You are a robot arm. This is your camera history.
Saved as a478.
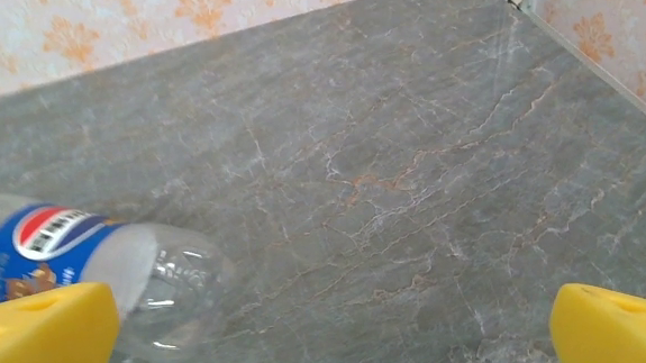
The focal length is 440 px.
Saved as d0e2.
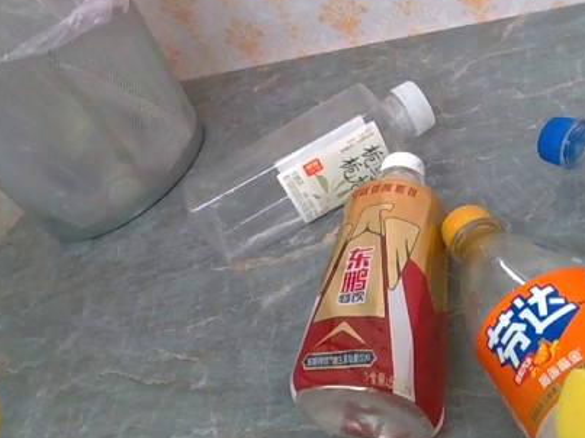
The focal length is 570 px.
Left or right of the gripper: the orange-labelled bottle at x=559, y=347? Right
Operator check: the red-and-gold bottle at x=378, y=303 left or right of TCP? Right
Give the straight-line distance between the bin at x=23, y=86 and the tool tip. ~0.44 m
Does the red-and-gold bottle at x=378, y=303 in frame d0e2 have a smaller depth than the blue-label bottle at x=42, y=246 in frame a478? No
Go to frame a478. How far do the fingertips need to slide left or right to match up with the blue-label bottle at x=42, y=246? 0.16 m left
